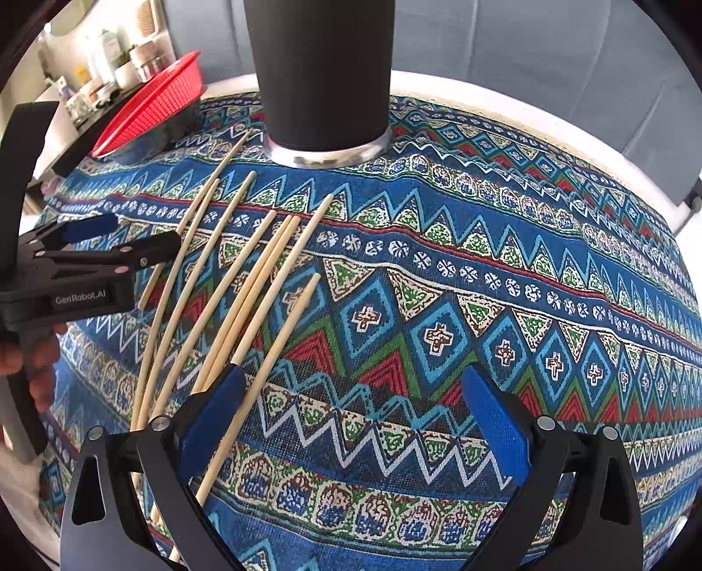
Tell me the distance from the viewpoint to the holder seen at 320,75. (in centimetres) 13.0 cm
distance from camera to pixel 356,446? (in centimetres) 10.0 cm
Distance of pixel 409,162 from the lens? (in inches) 7.2 in
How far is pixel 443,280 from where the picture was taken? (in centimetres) 14.0 cm
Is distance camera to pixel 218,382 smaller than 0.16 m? Yes
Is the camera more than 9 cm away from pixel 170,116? Yes
